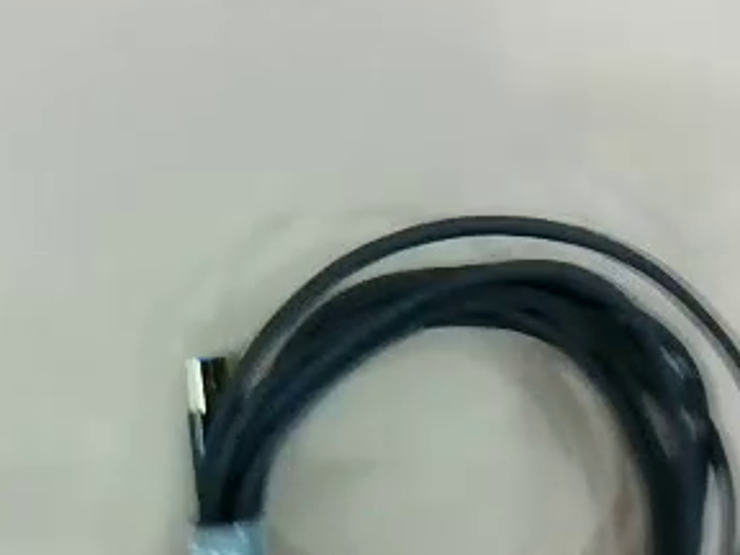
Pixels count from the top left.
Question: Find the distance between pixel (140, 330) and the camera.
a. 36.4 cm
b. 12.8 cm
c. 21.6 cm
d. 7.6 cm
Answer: c

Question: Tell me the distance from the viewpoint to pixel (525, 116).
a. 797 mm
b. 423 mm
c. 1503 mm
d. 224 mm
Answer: d

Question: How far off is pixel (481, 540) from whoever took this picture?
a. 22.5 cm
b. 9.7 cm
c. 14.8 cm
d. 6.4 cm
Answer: a

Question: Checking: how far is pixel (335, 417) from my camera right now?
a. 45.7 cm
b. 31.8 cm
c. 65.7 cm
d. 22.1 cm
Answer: d

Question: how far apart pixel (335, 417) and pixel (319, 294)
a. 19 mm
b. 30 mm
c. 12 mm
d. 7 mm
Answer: b

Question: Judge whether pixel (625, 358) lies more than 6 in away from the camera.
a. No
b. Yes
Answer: b

